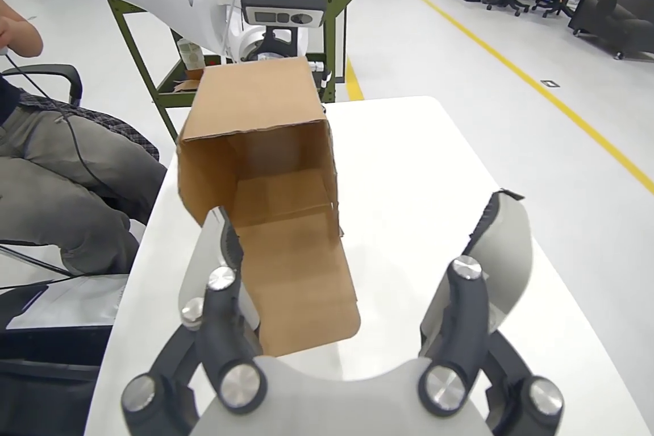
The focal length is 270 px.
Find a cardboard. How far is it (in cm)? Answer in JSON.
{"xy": [253, 148], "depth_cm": 22.4}
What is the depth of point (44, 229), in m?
0.537
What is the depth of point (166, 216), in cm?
44.8
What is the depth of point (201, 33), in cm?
36.7
